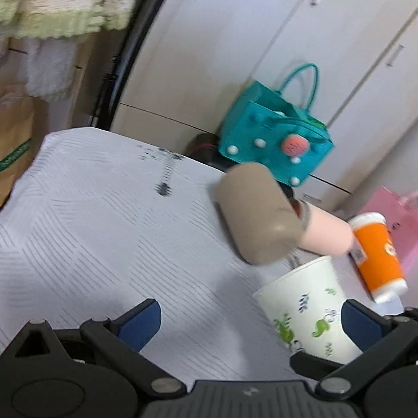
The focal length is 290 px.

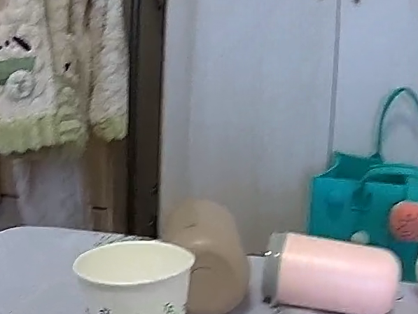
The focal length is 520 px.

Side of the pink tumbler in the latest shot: right.
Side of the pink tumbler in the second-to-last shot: right.
